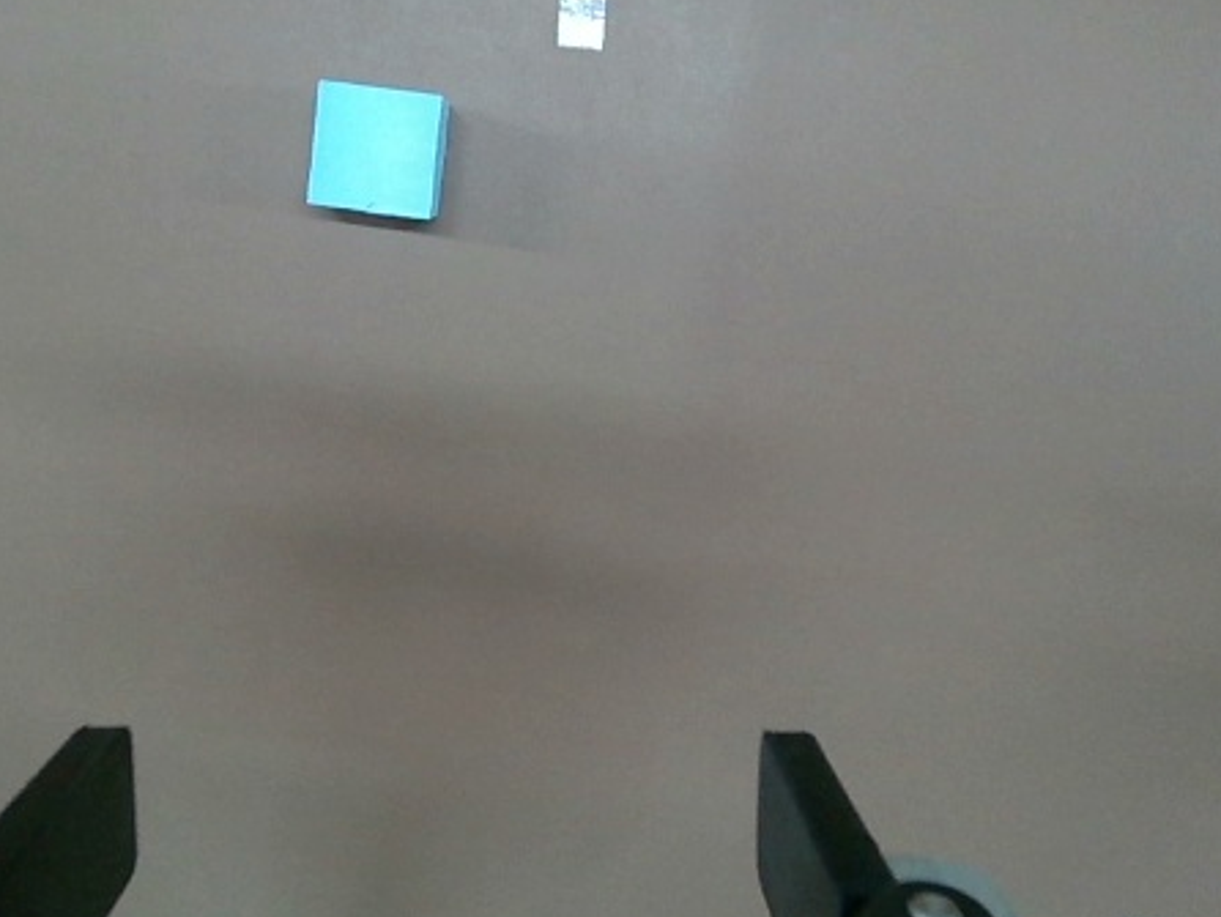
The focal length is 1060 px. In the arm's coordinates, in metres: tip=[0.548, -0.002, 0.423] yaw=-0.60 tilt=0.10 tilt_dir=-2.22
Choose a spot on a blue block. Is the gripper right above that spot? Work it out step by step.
Blue block: pixel (379, 135)
Going straight down, the gripper lands at: (503, 317)
Offset right in the picture ≈ -0.058 m
Offset up in the picture ≈ 0.099 m
Picture right, in the arm's axes = (cos(yaw), sin(yaw)) = (cos(-0.60), sin(-0.60)) = (0.825, -0.565)
Picture up, in the arm's axes = (-sin(yaw), cos(yaw)) = (0.565, 0.825)
Move = offset right · picture right + offset up · picture up = -0.058 · (0.825, -0.565) + 0.099 · (0.565, 0.825) = (0.008, 0.114) m
Target = tip + move = (0.548, -0.002) + (0.008, 0.114) = (0.556, 0.112) m
Distance to move = √(0.008² + 0.114²) = 0.114 m
Lined up (within 0.02 m)? 0.114 ≥ 0.02, so no
